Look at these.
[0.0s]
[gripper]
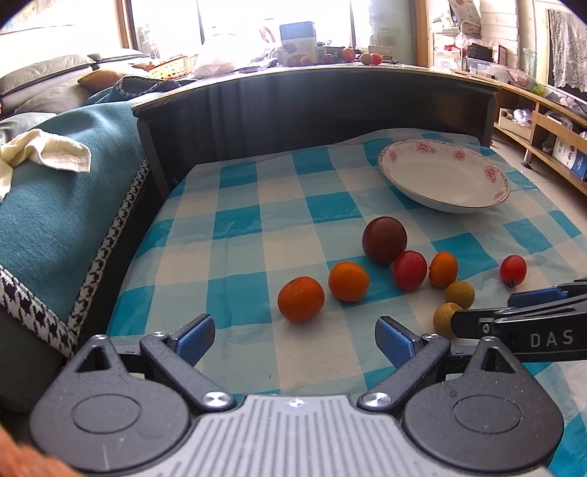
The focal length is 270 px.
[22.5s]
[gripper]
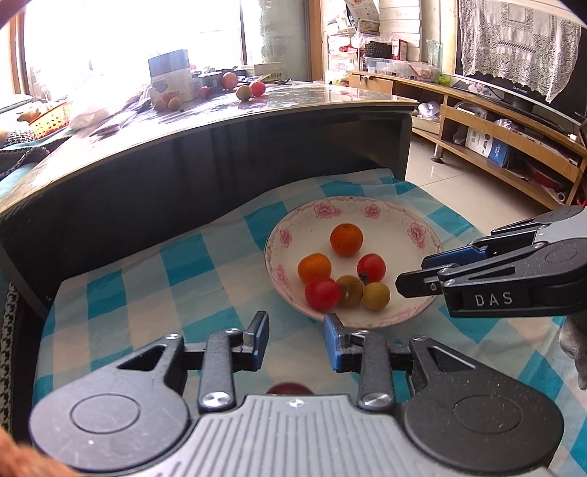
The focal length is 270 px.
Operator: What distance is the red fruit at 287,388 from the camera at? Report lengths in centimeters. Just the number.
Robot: 16.9
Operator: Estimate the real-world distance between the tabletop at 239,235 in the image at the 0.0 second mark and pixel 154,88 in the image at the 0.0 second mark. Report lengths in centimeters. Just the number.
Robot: 60.5
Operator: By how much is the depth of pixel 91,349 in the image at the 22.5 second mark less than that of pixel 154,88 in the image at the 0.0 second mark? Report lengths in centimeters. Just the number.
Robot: 35.4
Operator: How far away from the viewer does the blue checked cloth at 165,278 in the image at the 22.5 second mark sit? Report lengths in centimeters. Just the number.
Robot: 28.8
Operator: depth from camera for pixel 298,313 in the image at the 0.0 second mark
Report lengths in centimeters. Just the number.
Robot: 19.7
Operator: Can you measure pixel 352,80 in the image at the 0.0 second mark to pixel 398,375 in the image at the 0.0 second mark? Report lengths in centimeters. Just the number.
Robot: 40.8
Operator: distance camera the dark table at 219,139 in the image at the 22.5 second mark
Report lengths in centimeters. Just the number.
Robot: 27.5
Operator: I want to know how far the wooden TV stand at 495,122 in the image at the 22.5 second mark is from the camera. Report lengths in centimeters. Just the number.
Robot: 82.4
